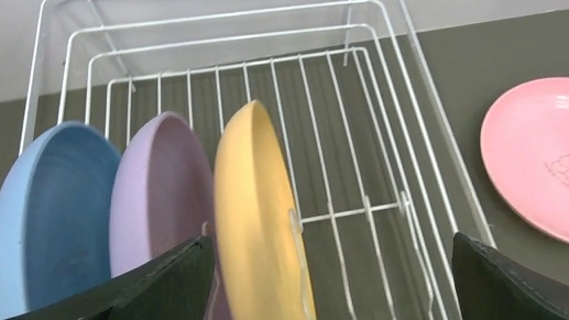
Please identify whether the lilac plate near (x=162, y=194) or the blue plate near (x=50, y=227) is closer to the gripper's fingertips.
lilac plate
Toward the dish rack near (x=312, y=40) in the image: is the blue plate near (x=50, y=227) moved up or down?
up
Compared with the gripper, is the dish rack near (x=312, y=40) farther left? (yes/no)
yes
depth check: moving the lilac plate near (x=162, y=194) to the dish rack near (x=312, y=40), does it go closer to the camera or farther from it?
farther
